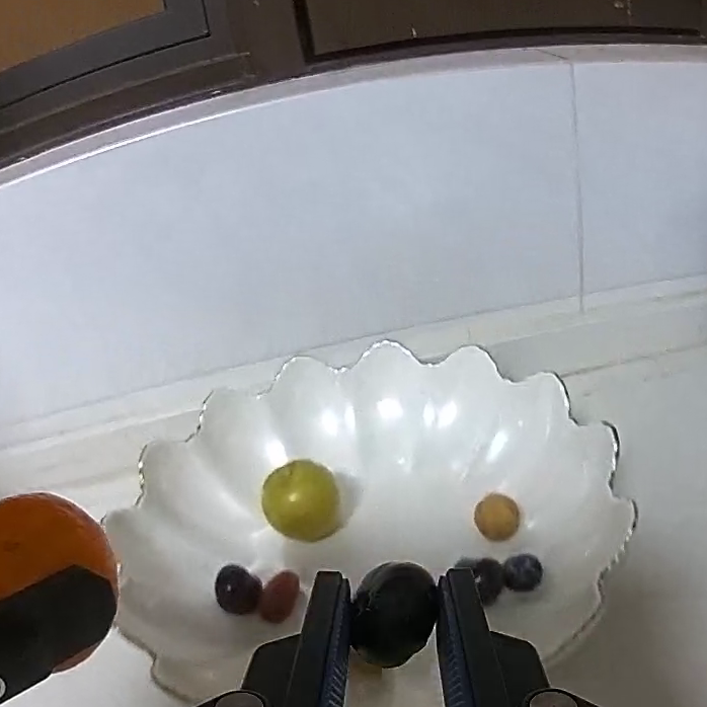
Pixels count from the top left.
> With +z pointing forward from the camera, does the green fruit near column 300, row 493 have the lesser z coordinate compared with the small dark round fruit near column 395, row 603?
no
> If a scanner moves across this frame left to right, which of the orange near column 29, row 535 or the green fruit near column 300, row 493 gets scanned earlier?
the orange
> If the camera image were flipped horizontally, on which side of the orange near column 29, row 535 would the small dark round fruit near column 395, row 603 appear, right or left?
left
